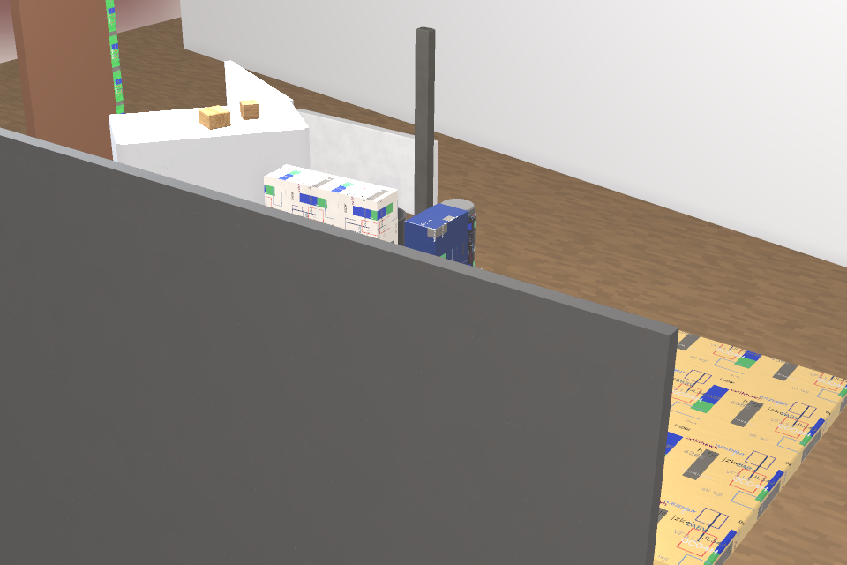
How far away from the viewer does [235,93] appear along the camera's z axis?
230.0cm

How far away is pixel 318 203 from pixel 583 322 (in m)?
0.720

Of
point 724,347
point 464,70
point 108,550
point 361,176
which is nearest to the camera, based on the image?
point 108,550

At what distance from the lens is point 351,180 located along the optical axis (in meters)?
1.809

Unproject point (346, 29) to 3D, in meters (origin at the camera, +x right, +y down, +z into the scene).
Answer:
(-0.379, -1.242, 6.069)

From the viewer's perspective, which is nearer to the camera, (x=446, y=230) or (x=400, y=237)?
(x=446, y=230)

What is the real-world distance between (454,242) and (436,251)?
54mm

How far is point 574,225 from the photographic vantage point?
4.795 meters

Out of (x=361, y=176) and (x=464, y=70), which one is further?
(x=464, y=70)

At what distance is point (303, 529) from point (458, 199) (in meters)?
0.779

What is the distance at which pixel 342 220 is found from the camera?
1780 millimetres

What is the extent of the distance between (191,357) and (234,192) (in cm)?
50.3

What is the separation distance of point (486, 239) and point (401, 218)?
2542 mm

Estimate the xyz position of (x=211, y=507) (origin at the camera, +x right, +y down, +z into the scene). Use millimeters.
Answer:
(-276, 292, 1607)

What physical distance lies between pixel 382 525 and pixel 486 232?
3.345 meters

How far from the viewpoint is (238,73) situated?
226.3 centimetres

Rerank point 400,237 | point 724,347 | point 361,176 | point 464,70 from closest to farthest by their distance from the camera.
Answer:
point 724,347
point 400,237
point 361,176
point 464,70

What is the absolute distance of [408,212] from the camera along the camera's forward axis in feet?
16.014

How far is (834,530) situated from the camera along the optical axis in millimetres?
3043

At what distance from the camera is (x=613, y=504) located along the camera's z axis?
121.3 centimetres

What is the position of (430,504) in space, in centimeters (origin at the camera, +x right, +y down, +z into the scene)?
(0.7, 24.5, 136.5)

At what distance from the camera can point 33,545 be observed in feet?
6.290

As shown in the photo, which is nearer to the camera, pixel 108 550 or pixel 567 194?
pixel 108 550
